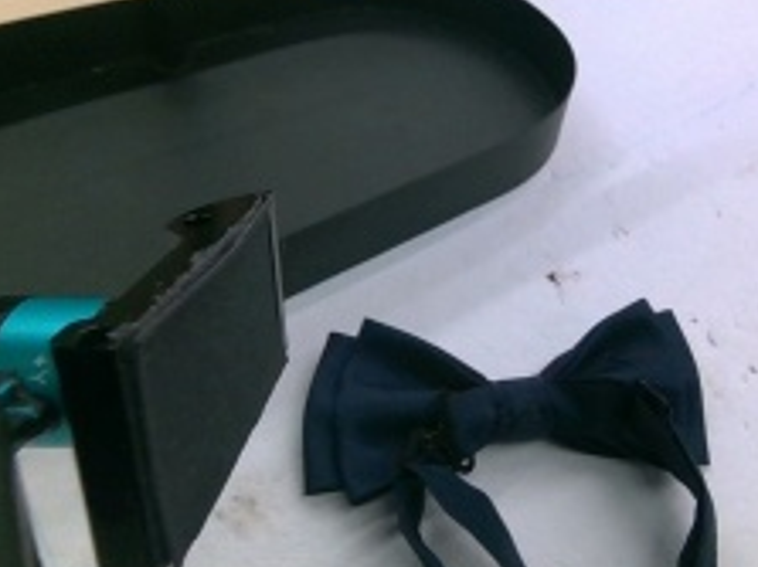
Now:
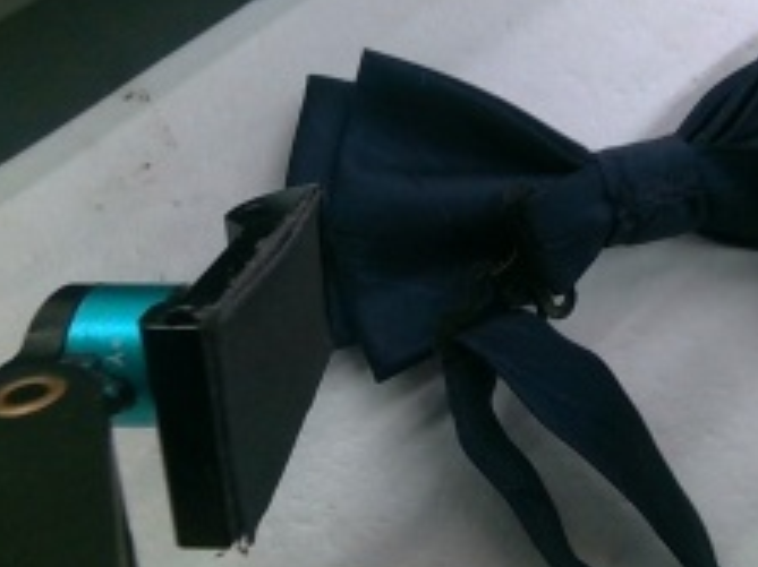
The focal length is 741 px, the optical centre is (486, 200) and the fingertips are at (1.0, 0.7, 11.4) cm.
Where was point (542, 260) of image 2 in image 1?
[456, 435]
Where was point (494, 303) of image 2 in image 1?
[427, 460]
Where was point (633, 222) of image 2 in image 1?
[510, 418]
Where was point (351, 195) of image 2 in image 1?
[346, 395]
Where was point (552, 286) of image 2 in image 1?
[461, 452]
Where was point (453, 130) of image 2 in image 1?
[412, 365]
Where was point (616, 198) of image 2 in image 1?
[499, 403]
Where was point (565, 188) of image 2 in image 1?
[470, 395]
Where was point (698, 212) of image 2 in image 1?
[548, 417]
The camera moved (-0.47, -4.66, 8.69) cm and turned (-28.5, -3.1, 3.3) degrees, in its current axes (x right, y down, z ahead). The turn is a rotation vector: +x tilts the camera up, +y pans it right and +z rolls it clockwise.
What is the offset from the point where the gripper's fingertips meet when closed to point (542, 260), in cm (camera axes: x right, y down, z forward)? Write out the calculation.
Same point in image 1: (456, 435)
Lens distortion: small
Without the rotation = (456, 435) rotated by (28.5, 3.1, -3.3) degrees = (500, 57)
Shift in y = 57 - 260 = -203 px
Pixels from centre = 57 - 200 = -143 px
Depth = (focal length * move down - pixels from centre * move ahead) / shift = (741 * (-4.66) - (-143) * 8.69) / (-203) = (-3453.06 - (-1242.67)) / (-203) = -2210.39 / (-203) = 10.9 cm
Right of the camera = (x - centre x) * depth / focal length = (542 - 486) * 10.9 / 741 = 0.8 cm
Down from the camera = (y - centre y) * depth / focal length = (260 - 200) * 10.9 / 741 = 0.9 cm
Offset = (right, down, depth) - fingertips = (0.8, 0.9, 10.9) - (1.0, 0.7, 11.4) = (-0.2, 0.2, -0.5) cm
Is that point where the fingertips would close? yes
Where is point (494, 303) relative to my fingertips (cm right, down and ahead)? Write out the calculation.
Same point in image 1: (427, 460)
Lens distortion: small
Without the rotation = (427, 460) rotated by (28.5, 3.1, -3.3) degrees = (474, 82)
Shift in y = 82 - 303 = -221 px
Pixels from centre = 82 - 200 = -118 px
Depth = (focal length * move down - pixels from centre * move ahead) / shift = (741 * (-4.66) - (-118) * 8.69) / (-221) = (-3453.06 - (-1025.42)) / (-221) = -2427.64 / (-221) = 11.0 cm
Right of the camera = (x - centre x) * depth / focal length = (494 - 486) * 11.0 / 741 = 0.1 cm
Down from the camera = (y - centre y) * depth / focal length = (303 - 200) * 11.0 / 741 = 1.5 cm
Offset = (right, down, depth) - fingertips = (0.1, 1.5, 11.0) - (1.0, 0.7, 11.4) = (-0.9, 0.8, -0.4) cm
Is that point where the fingertips would close? yes
